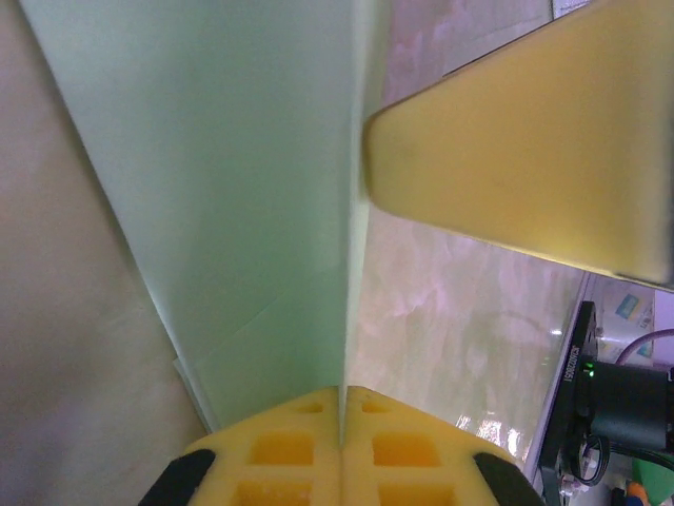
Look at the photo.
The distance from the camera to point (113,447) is 2.5 in.
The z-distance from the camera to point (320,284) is 3.7 in.
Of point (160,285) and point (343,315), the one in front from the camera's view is point (160,285).
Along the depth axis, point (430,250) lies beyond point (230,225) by 2.8 in.
